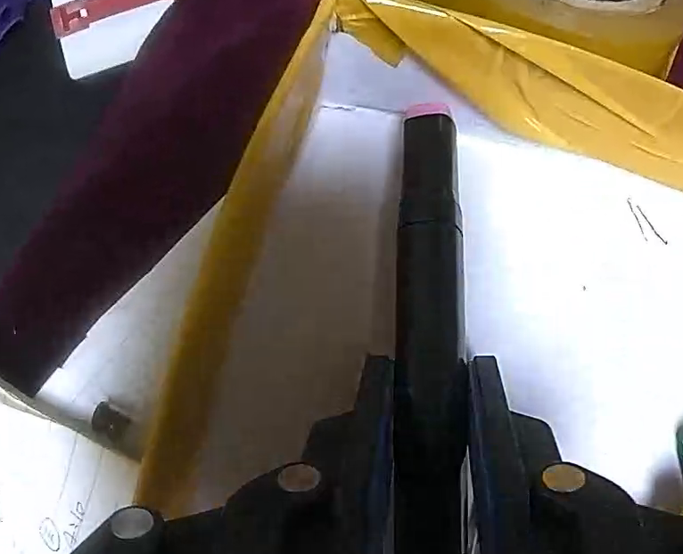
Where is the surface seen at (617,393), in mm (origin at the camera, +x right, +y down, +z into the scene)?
(72, 32, 131)

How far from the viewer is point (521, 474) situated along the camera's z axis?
0.260 ft

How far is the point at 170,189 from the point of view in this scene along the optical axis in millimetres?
149

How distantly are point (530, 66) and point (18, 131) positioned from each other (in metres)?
0.582

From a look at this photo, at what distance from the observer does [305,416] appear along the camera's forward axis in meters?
0.127

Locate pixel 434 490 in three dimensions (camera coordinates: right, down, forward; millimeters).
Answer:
(18, 44, 107)

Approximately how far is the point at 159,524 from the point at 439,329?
0.072m

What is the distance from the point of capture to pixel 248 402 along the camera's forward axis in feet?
0.417

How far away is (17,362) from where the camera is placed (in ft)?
0.431

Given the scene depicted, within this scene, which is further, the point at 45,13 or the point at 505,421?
the point at 45,13

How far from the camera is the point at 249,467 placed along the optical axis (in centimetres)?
12.2

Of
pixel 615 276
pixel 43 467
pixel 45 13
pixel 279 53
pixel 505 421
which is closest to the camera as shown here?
pixel 505 421

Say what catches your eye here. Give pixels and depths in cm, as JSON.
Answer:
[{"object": "yellow-taped tray", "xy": [635, 110], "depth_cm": 12.6}]

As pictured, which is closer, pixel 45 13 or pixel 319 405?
pixel 319 405

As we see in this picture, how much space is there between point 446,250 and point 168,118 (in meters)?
0.091

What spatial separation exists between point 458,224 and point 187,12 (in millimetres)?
120

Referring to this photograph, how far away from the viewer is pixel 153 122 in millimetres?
154

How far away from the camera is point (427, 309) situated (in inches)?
4.82
